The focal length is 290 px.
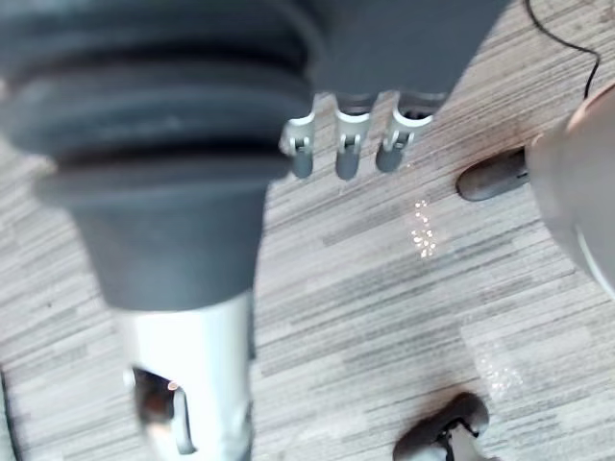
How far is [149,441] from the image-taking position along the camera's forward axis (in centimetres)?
6.3

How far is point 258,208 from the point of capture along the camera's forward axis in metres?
0.061

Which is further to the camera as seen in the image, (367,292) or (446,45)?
(367,292)

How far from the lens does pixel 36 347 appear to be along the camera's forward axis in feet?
2.275

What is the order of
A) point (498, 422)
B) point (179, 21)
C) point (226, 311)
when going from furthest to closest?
point (498, 422) → point (226, 311) → point (179, 21)

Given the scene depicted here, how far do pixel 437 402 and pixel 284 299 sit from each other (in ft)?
1.085

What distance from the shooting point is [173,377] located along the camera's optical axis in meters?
0.061

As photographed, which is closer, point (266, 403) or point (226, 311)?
point (226, 311)

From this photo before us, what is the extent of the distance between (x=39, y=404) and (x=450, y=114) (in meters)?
1.111

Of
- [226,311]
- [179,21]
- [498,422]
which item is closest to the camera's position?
[179,21]

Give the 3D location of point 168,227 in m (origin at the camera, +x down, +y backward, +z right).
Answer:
(-0.002, -0.051, -0.023)

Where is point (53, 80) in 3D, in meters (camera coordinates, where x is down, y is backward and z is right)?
(-0.023, -0.040, -0.035)

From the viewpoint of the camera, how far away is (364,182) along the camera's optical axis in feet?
1.903

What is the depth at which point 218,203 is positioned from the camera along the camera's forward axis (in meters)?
0.052

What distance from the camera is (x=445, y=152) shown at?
1.818 ft

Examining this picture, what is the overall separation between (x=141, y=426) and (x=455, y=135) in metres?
0.637

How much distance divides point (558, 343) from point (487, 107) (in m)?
0.437

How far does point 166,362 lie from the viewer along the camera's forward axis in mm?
61

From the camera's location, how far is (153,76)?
39 millimetres

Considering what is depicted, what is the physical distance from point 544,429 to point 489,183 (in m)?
0.424

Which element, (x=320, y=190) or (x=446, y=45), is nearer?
(x=446, y=45)

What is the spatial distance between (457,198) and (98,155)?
60.1 centimetres

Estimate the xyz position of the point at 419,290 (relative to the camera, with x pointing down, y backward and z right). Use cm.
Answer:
(9.4, -54.0, 22.2)
